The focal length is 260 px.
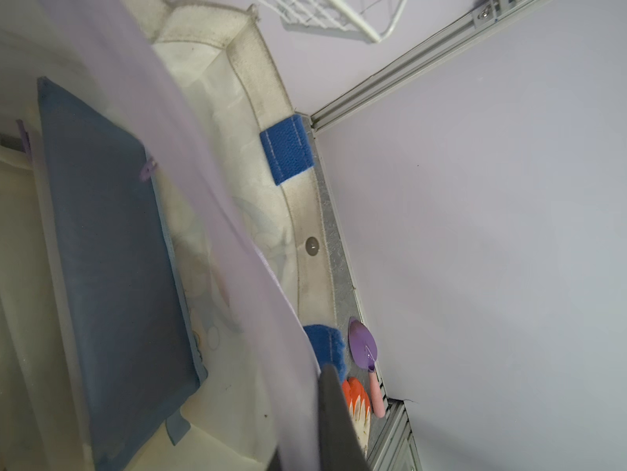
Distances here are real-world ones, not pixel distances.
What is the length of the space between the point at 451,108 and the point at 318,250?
452 millimetres

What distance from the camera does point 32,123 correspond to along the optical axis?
16.2 centimetres

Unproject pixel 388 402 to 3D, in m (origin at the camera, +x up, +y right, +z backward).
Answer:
(-0.415, 0.199, -0.710)

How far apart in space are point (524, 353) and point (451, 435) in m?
0.277

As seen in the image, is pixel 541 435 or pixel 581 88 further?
pixel 541 435

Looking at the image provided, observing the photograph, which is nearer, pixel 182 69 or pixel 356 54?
pixel 182 69

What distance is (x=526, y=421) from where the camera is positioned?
21.65 inches

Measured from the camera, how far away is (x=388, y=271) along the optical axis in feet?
2.076

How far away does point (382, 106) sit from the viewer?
1.824ft

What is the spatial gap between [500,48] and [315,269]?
50.1 cm

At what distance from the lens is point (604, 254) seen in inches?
16.86

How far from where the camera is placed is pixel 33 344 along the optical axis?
156 mm

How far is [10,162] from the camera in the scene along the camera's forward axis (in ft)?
0.535

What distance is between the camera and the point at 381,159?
0.582 m

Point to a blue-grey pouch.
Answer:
(106,244)

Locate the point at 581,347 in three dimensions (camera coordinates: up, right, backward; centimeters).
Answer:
(-18.5, 47.2, -47.2)

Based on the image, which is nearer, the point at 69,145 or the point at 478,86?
the point at 69,145

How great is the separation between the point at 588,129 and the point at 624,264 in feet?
0.672
